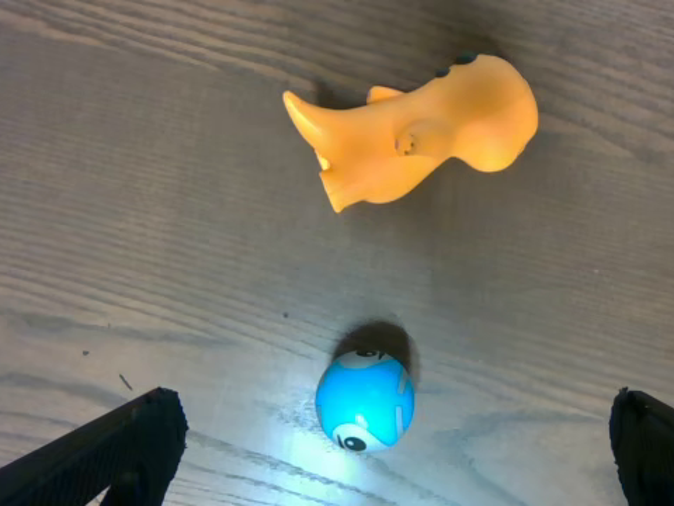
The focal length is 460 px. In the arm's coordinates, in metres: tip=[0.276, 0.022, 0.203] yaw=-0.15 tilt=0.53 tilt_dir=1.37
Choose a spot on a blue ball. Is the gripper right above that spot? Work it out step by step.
Blue ball: at (365, 388)
Going straight down, the gripper lands at: (380, 328)
Gap right in the image ≈ -0.009 m
Gap up in the image ≈ -0.029 m
Image right, in the arm's axes = (cos(yaw), sin(yaw)) = (cos(-0.15), sin(-0.15)) = (0.989, -0.149)
Image up, in the arm's axes = (-sin(yaw), cos(yaw)) = (0.149, 0.989)
Move = gap right * image right + gap up * image up = -0.009 * (0.989, -0.149) + (-0.029) * (0.149, 0.989) = (-0.013, -0.027) m
New position = tip + move = (0.276, 0.022) + (-0.013, -0.027) = (0.263, -0.005) m
Distance to move = sqrt((-0.013)^2 + (-0.027)^2) = 0.030 m
Lined up (within 0.02 m)? 0.030 >= 0.02, so no
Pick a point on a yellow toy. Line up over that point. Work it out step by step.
Yellow toy: at (465, 118)
Going straight down, the gripper lands at: (380, 328)
Gap right in the image ≈ 0.045 m
Gap up in the image ≈ 0.122 m
Image right, in the arm's axes = (cos(yaw), sin(yaw)) = (cos(-0.15), sin(-0.15)) = (0.989, -0.149)
Image up, in the arm's axes = (-sin(yaw), cos(yaw)) = (0.149, 0.989)
Move = gap right * image right + gap up * image up = 0.045 * (0.989, -0.149) + 0.122 * (0.149, 0.989) = (0.063, 0.114) m
New position = tip + move = (0.276, 0.022) + (0.063, 0.114) = (0.339, 0.136) m
Distance to move = sqrt(0.063^2 + 0.114^2) = 0.130 m
Lined up already (within 0.02 m)? 0.130 >= 0.02, so no
